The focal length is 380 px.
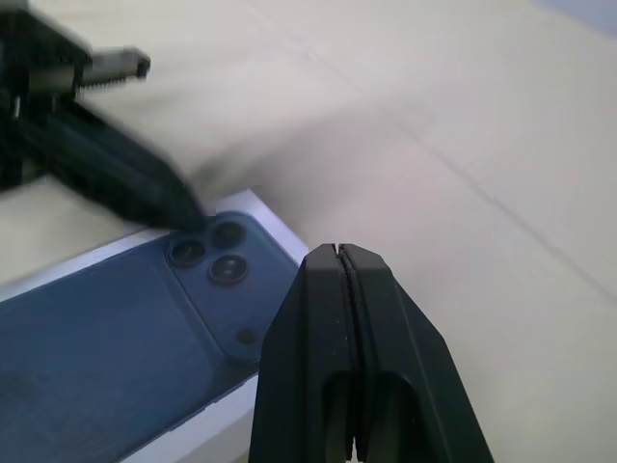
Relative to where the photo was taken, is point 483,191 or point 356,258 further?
point 483,191

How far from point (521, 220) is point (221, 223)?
17.5 centimetres

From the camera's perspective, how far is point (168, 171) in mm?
143

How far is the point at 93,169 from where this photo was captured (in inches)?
5.15

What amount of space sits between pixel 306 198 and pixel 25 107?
5.24 inches

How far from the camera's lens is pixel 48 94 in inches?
5.21

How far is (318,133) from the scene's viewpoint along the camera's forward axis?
0.858 ft

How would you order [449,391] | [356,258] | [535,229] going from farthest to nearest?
1. [535,229]
2. [356,258]
3. [449,391]

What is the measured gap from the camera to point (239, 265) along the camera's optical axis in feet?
0.524

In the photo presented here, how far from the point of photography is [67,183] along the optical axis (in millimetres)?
138

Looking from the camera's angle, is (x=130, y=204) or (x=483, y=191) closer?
(x=130, y=204)

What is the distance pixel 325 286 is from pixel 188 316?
86 mm

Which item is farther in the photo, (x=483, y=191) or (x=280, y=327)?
(x=483, y=191)

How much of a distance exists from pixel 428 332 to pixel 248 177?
174mm

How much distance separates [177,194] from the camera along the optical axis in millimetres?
142

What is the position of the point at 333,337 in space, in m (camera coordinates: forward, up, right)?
(0.062, -0.017, 0.005)

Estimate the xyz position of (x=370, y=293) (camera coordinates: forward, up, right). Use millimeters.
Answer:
(70, -12, 12)

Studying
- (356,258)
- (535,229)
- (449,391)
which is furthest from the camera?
(535,229)

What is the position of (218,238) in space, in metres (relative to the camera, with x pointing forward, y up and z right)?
(0.170, -0.004, -0.038)

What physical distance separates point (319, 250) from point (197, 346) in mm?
70

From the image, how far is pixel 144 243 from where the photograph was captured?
161 millimetres

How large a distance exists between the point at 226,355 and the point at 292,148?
15.4cm

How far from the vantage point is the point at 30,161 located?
0.133 meters
